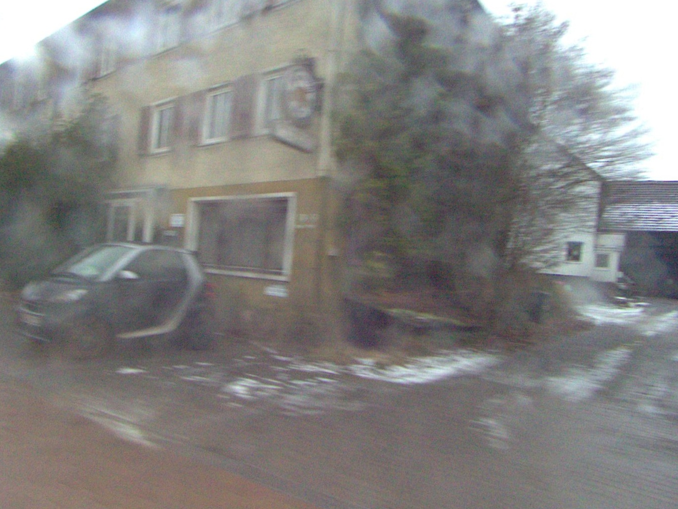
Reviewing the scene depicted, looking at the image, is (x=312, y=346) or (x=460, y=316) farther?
(x=460, y=316)

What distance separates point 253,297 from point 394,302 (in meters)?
2.78

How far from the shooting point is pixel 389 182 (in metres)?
9.63

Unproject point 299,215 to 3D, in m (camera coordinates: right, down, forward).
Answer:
(-0.75, -0.69, 9.14)

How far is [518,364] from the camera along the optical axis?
9491 mm

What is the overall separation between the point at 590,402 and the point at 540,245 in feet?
21.5

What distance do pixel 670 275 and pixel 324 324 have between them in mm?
51432

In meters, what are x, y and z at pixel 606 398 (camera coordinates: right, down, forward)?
(3.84, 2.01, 7.47)

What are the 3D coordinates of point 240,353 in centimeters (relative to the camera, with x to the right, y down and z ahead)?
(-157, 152, 767)

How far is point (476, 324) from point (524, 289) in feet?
10.7

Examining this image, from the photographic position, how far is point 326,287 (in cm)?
875

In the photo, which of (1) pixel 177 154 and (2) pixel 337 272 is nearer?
(2) pixel 337 272

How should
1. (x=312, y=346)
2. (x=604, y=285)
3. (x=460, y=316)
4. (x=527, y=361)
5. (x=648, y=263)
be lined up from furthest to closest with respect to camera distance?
(x=648, y=263)
(x=604, y=285)
(x=460, y=316)
(x=527, y=361)
(x=312, y=346)

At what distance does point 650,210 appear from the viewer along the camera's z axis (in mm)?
43835

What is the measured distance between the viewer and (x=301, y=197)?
30.0 feet

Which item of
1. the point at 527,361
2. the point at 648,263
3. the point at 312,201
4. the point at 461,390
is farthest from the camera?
the point at 648,263

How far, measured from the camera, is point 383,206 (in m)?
9.85

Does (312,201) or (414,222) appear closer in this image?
(312,201)

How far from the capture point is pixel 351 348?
832 centimetres

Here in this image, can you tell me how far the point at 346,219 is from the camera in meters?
9.03

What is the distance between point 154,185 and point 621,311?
26842mm

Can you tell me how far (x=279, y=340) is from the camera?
8493 mm

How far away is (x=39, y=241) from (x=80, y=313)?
7.14 meters
